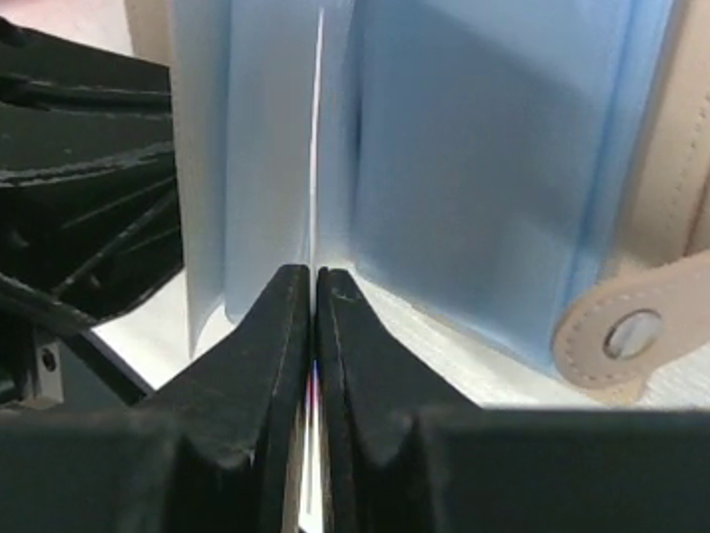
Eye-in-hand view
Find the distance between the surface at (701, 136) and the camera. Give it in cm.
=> 14.1 cm.
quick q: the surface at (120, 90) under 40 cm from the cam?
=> Yep.
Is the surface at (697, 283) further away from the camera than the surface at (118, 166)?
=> Nope.
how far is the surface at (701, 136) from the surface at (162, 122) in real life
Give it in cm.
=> 10.8 cm.
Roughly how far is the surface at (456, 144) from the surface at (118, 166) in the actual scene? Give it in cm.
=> 7.3 cm.
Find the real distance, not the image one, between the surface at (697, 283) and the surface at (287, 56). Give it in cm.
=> 8.5 cm.
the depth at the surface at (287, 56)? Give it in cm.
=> 15.3 cm.
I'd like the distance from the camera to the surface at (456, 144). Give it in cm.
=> 17.1 cm.
